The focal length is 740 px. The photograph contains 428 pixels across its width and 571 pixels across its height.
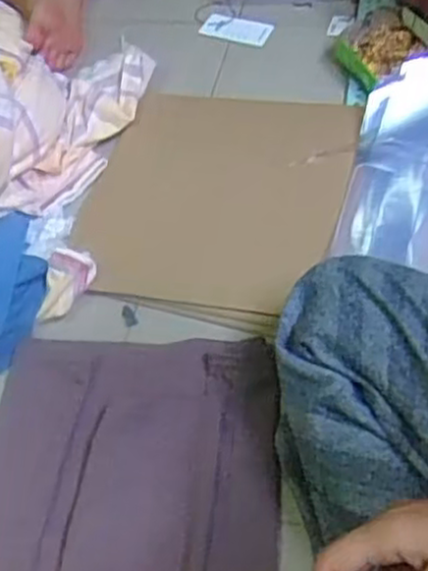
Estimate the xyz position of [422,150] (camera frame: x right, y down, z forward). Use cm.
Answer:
(20.4, -13.2, 72.0)

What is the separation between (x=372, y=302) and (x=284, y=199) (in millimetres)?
391

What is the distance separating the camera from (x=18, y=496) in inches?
24.35

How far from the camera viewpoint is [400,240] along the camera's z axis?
73.6 centimetres

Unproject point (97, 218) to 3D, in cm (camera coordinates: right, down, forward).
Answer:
(-14.1, -8.1, 91.2)

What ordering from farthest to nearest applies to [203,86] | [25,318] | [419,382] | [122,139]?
[203,86] > [122,139] > [25,318] > [419,382]

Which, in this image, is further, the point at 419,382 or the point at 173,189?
the point at 173,189

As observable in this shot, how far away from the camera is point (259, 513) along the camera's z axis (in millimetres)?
584

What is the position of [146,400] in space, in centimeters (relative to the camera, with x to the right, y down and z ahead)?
(-5.8, 10.0, 64.6)

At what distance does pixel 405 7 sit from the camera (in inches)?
32.40

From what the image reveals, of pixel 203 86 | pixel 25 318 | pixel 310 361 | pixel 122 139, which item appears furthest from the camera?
pixel 203 86

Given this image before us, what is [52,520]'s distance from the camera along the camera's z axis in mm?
616

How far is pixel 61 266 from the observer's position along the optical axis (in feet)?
2.341

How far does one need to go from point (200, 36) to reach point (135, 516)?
59.5 cm

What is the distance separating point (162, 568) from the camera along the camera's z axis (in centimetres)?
56.0

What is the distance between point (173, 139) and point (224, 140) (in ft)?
0.188

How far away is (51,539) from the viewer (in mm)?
607

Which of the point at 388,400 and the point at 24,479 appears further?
the point at 24,479

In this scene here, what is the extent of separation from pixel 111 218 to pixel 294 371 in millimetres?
430

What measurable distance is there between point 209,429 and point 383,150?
0.329 meters

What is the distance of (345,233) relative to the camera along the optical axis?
0.752 m

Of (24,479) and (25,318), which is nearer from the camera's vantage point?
(24,479)

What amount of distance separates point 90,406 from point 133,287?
0.332 m
